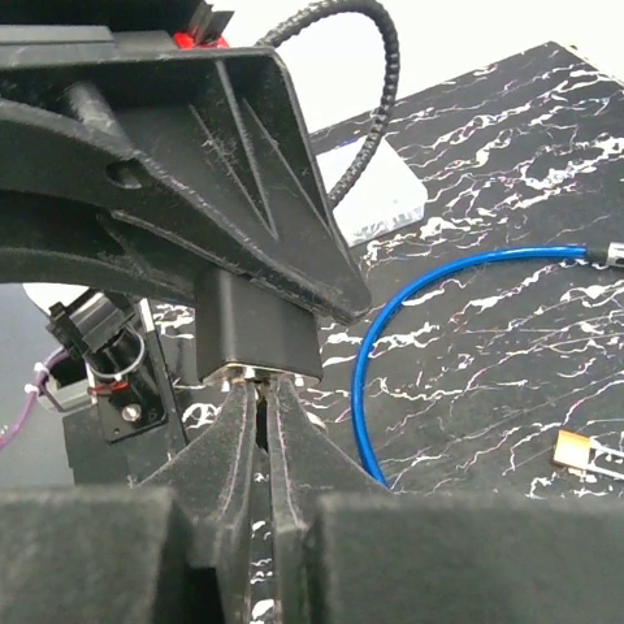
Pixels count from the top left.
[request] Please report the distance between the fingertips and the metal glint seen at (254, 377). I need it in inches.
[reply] 0.3
